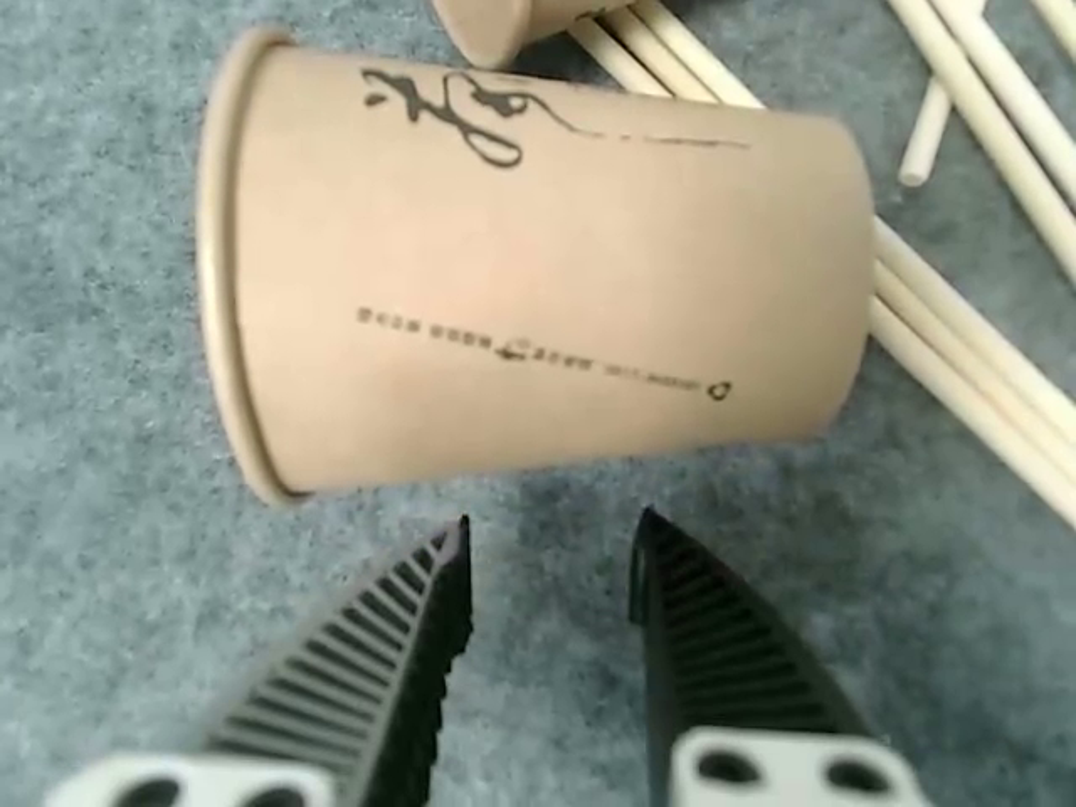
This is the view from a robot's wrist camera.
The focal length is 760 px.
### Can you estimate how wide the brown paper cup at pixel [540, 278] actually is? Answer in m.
0.052 m

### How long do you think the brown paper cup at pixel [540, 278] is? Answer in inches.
3.3 in

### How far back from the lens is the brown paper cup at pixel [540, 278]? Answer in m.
0.091 m

